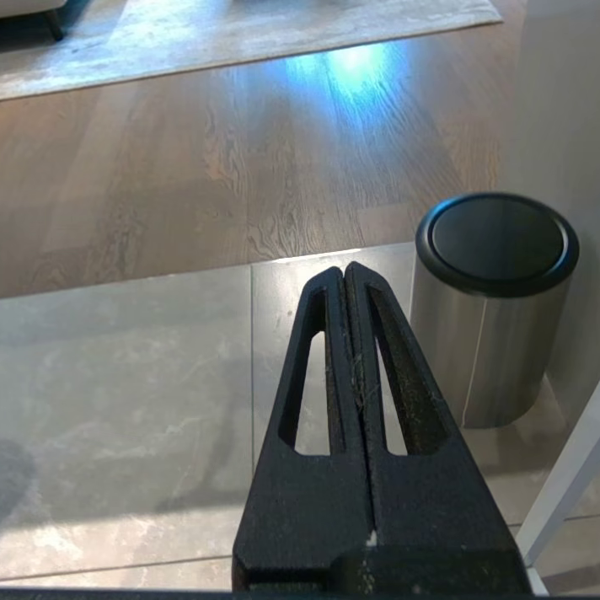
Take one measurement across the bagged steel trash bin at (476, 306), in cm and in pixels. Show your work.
True size ≈ 20.3 cm
Edges: (413, 288), (556, 330)
Size in the image = √((556 - 413)² + (330 - 288)²) = 149 px
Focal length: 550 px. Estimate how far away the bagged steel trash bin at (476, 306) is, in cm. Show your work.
Distance = focal length · true size / size in the image = 550 · 20.3 / 149 = 74.9 cm
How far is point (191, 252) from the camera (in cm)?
123.0
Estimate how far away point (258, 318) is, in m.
1.08
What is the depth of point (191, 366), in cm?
102.2
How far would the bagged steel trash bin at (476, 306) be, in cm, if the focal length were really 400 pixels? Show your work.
Distance = focal length · true size / size in the image = 400 · 20.3 / 149 = 54.5 cm
